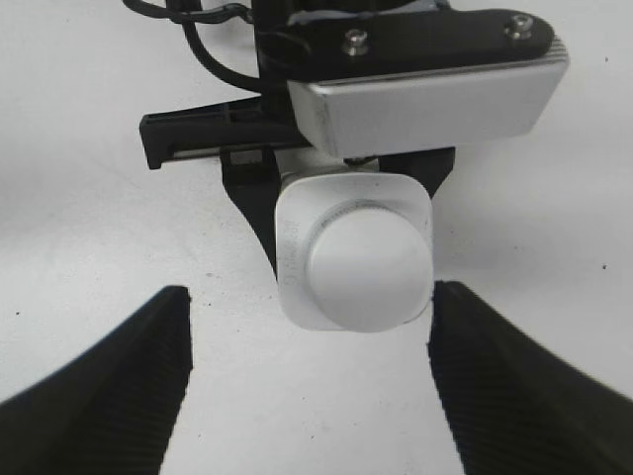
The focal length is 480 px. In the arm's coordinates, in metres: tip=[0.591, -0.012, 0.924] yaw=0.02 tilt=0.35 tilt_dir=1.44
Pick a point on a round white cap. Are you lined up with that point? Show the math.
Round white cap: pixel (368, 267)
Going straight down, the gripper lands at: (305, 290)
Error right in the image: about 0.020 m
Error up in the image: about 0.008 m
Image right, in the arm's axes = (cos(yaw), sin(yaw)) = (cos(0.02), sin(0.02)) = (1.000, 0.020)
Image up, in the arm's axes = (-sin(yaw), cos(yaw)) = (-0.020, 1.000)
Move = error right * image right + error up * image up = 0.020 * (1.000, 0.020) + 0.008 * (-0.020, 1.000) = (0.020, 0.008) m
Goal = tip + move = (0.591, -0.012) + (0.020, 0.008) = (0.611, -0.004) m
Length of the move = sqrt(0.020^2 + 0.008^2) = 0.022 m
Lined up (within 0.02 m)? 0.022 >= 0.02, so no
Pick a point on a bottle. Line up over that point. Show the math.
Bottle: pixel (293, 247)
Going straight down, the gripper lands at: (305, 290)
Error right in the image: about -0.003 m
Error up in the image: about 0.010 m
Image right, in the arm's axes = (cos(yaw), sin(yaw)) = (cos(0.02), sin(0.02)) = (1.000, 0.020)
Image up, in the arm's axes = (-sin(yaw), cos(yaw)) = (-0.020, 1.000)
Move = error right * image right + error up * image up = -0.003 * (1.000, 0.020) + 0.010 * (-0.020, 1.000) = (-0.003, 0.010) m
Goal = tip + move = (0.591, -0.012) + (-0.003, 0.010) = (0.588, -0.002) m
Length of the move = sqrt((-0.003)^2 + 0.010^2) = 0.010 m
Lined up before moving (within 0.02 m)? 0.010 < 0.02, so yes
